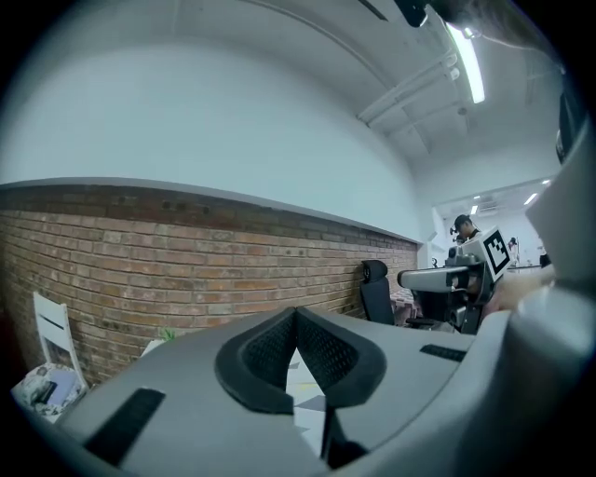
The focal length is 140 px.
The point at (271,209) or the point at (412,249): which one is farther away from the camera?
The point at (412,249)
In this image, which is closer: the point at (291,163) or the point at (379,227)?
The point at (291,163)
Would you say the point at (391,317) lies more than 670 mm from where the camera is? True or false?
True
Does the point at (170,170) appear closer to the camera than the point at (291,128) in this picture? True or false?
True
